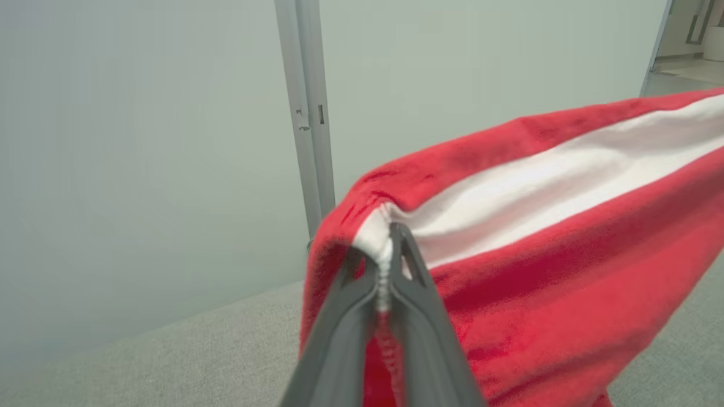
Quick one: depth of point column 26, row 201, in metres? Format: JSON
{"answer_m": 0.506}
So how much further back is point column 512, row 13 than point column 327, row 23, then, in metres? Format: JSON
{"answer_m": 0.138}
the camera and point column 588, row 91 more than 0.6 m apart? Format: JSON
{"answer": true}
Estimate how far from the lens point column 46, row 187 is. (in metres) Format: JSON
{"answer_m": 0.510}
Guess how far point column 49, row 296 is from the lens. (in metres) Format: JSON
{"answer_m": 0.566}
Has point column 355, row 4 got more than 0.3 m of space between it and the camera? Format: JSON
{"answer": true}
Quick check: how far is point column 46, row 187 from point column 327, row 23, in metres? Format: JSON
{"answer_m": 0.489}
